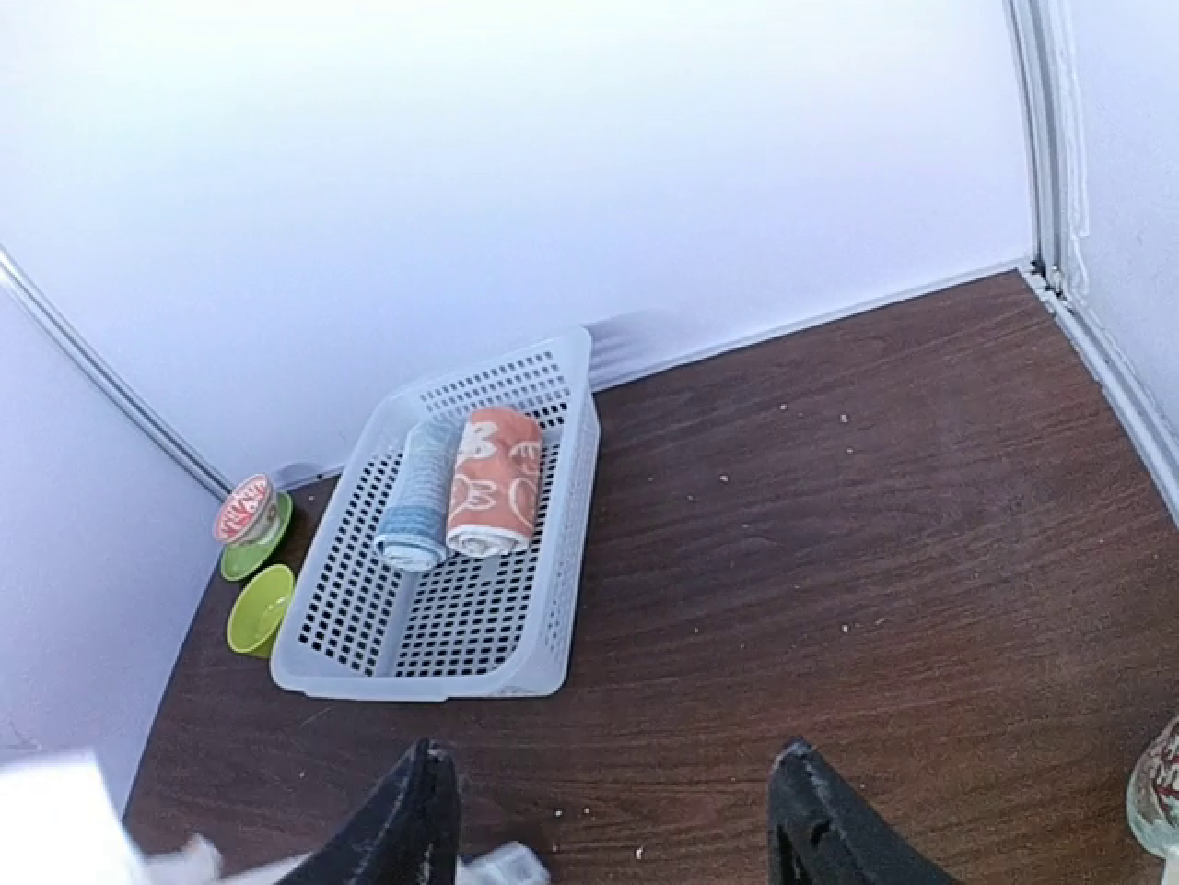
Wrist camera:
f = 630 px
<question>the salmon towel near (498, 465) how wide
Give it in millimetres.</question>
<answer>approx. 74mm</answer>
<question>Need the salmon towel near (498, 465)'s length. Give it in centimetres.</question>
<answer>approx. 13.4cm</answer>
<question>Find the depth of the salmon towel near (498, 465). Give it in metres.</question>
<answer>approx. 0.551m</answer>
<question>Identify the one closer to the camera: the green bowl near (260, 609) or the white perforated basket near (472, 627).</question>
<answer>the white perforated basket</answer>
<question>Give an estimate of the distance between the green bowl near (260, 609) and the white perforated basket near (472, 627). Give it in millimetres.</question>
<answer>approx. 315mm</answer>
